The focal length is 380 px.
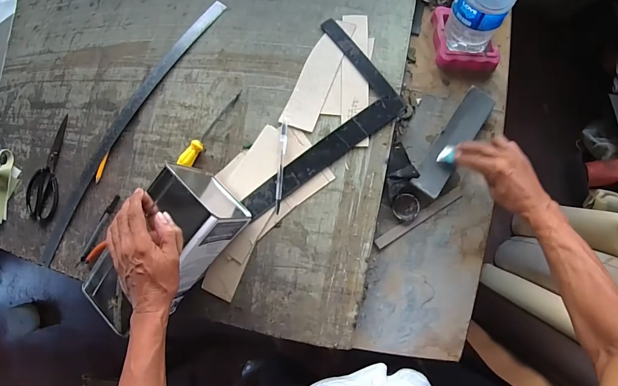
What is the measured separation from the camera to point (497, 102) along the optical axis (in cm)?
56.7

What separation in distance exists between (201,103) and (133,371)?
43.3 centimetres

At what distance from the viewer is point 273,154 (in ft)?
1.924

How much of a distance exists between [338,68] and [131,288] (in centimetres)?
44.3

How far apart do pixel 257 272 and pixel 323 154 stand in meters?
0.211

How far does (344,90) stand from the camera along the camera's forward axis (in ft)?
1.912

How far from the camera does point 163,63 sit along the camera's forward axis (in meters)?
0.623

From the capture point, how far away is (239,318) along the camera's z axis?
0.579m

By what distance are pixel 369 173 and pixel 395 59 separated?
0.196 meters

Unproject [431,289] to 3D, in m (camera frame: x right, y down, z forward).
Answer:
(0.197, 0.154, 0.569)

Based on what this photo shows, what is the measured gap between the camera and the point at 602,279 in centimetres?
33.2

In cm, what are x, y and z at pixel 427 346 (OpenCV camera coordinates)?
(19.2, 25.3, 55.9)

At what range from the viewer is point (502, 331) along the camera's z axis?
3.210 feet

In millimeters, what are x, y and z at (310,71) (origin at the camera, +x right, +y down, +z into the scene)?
(-1, -200, 593)

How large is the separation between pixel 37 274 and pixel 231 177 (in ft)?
5.126

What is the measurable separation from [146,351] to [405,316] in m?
0.400

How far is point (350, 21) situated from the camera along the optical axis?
587 millimetres

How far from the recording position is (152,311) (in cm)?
39.4
